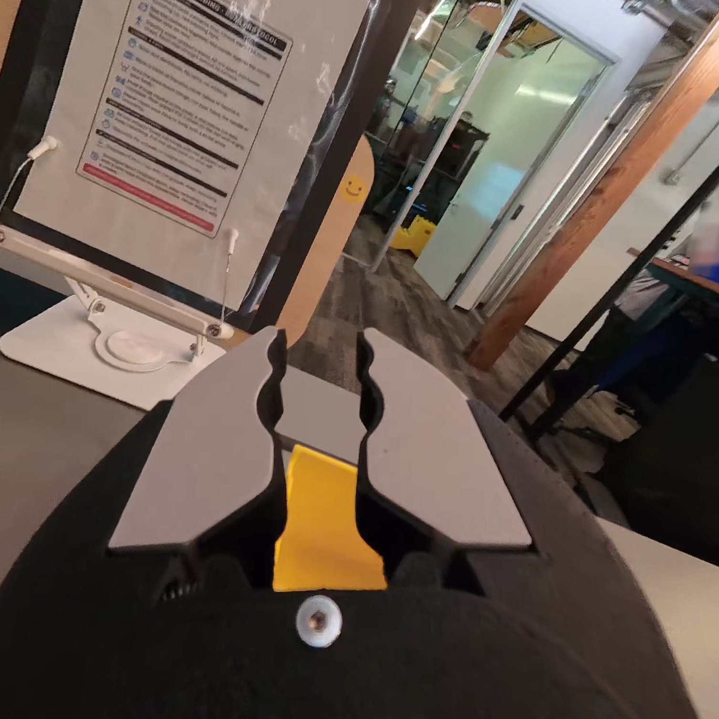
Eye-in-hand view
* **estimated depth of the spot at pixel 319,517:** 37 centimetres
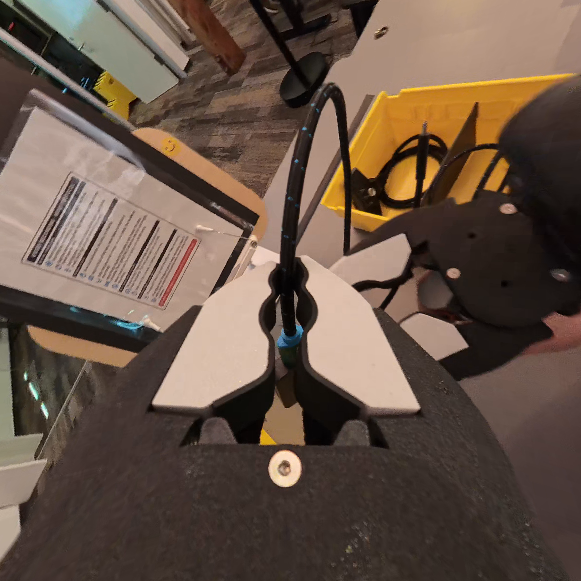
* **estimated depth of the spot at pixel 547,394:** 31 centimetres
